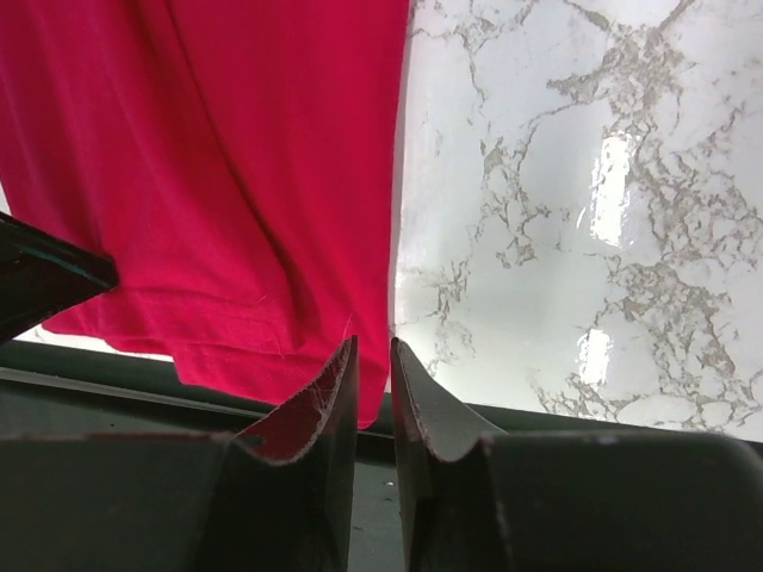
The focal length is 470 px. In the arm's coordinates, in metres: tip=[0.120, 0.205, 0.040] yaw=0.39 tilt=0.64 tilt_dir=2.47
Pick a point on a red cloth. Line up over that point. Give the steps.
Red cloth: pixel (203, 142)
Spot straight below the gripper: (402, 317)
Gap right in the picture ~ -0.077 m
Gap up in the picture ~ 0.064 m
Picture right, in the arm's axes = (cos(yaw), sin(yaw)) = (cos(0.39), sin(0.39)) = (0.925, 0.380)
Picture up, in the arm's axes = (-sin(yaw), cos(yaw)) = (-0.380, 0.925)
Move = gap right * picture right + gap up * picture up = -0.077 * (0.925, 0.380) + 0.064 * (-0.380, 0.925) = (-0.096, 0.030) m
Goal = tip + move = (0.120, 0.205) + (-0.096, 0.030) = (0.024, 0.235) m
Distance to move = sqrt((-0.096)**2 + 0.030**2) = 0.101 m
Lined up already (within 0.02 m)? 0.101 >= 0.02, so no
